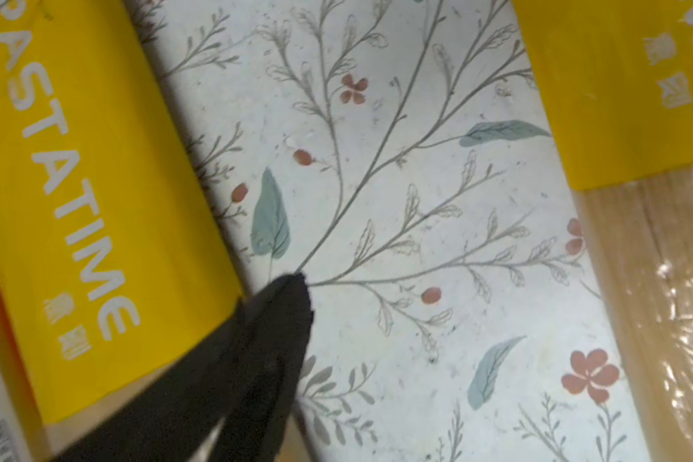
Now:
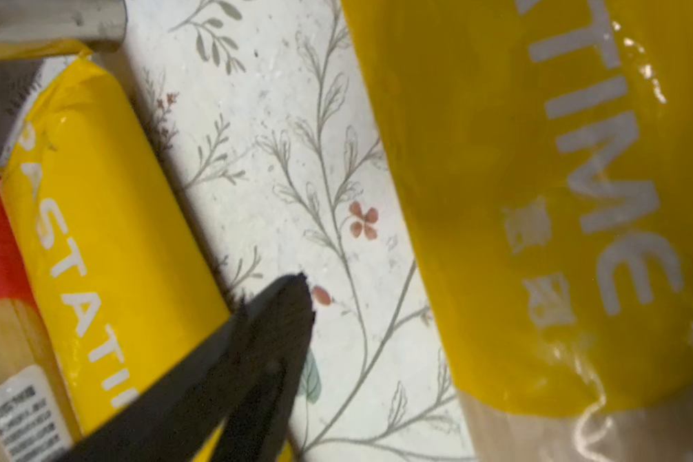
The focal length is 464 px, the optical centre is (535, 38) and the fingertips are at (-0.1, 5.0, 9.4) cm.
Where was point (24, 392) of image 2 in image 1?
out of view
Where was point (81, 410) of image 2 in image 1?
[21, 277]
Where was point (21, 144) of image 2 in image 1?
[2, 14]
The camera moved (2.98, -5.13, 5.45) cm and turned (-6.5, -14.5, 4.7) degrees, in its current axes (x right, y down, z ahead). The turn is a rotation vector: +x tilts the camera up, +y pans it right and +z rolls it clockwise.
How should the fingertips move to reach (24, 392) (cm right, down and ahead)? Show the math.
In image 1: out of view, so can't triangulate
Estimated depth ≈ 18.2 cm
Right of the camera ≈ -20.2 cm
Down from the camera ≈ 13.2 cm
From the fingertips = (right, down, depth) − fingertips = (-20.2, 13.2, 18.2) − (-0.1, 5.0, 9.4) = (-20.1, 8.2, 8.8) cm
Between the fingers? no
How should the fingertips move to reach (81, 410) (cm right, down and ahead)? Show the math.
In image 1: (21, 277)
Lens distortion: small
Without the rotation = (21, 277) rotated by (6.5, 14.5, -4.7) degrees = (258, 203)
Shift in y = 203 − 410 = -207 px
Pixels from centre = 203 − 38 = 165 px
Depth = (focal length × move down − pixels from centre × move ahead) ÷ shift = (464 × (-5.13) − 165 × 5.45) ÷ (-207) = (-2380.32 − 899.25) ÷ (-207) = -3279.57 ÷ (-207) = 15.8 cm
Right of the camera ≈ -15.5 cm
Down from the camera ≈ 12.0 cm
From the fingertips = (right, down, depth) − fingertips = (-15.5, 12.0, 15.8) − (-0.1, 5.0, 9.4) = (-15.4, 7.0, 6.4) cm
Between the fingers? no
